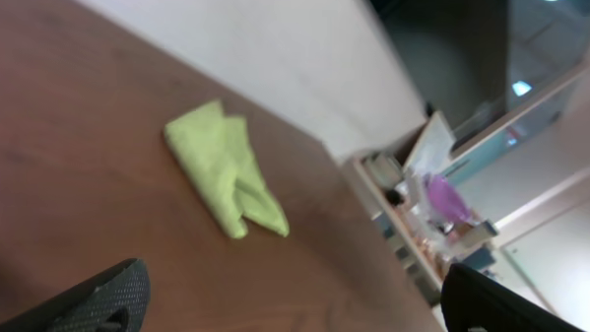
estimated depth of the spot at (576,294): 2536 millimeters
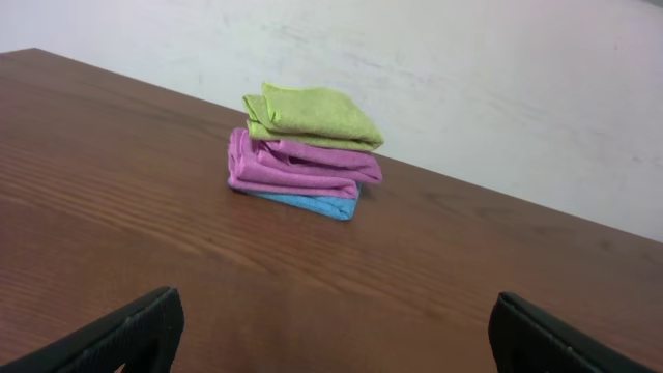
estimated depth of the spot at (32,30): 586 millimeters
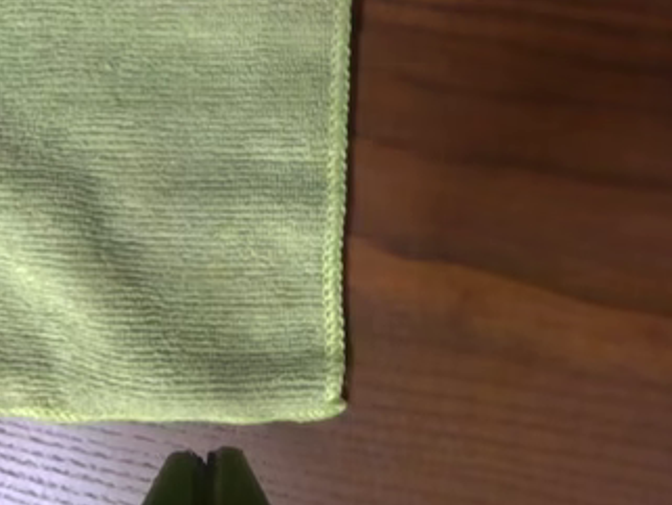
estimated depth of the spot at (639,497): 189 millimeters
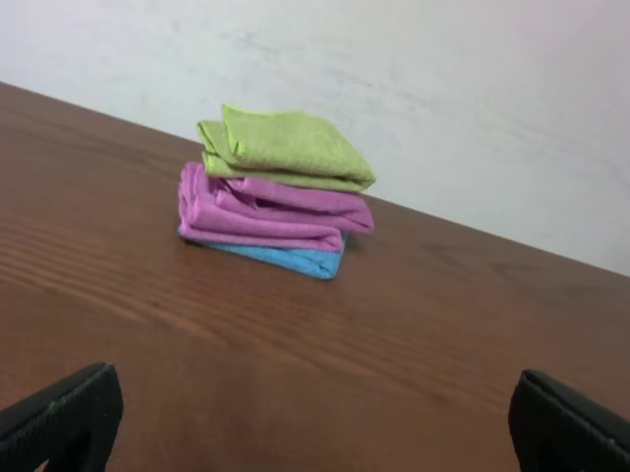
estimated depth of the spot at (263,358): 310 millimeters
